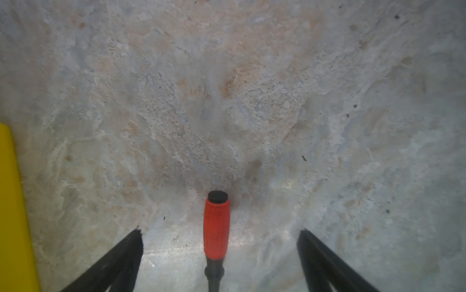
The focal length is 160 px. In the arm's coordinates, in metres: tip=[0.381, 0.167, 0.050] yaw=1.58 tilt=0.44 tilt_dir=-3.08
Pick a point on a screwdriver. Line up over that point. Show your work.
Screwdriver: pixel (216, 227)
Spot straight below the gripper: (221, 223)
Offset right in the picture ≈ -0.003 m
Offset up in the picture ≈ -0.003 m
Picture right, in the arm's axes = (cos(yaw), sin(yaw)) = (cos(1.58), sin(1.58)) = (-0.009, 1.000)
Picture up, in the arm's axes = (-sin(yaw), cos(yaw)) = (-1.000, -0.009)
Move = offset right × picture right + offset up × picture up = -0.003 × (-0.009, 1.000) + (-0.003) × (-1.000, -0.009) = (0.003, -0.003) m
New position = tip + move = (0.381, 0.167) + (0.003, -0.003) = (0.384, 0.164) m
Distance to move = √(0.003² + (-0.003)²) = 0.004 m
Lined up before moving (within 0.02 m)? 0.004 < 0.02, so yes
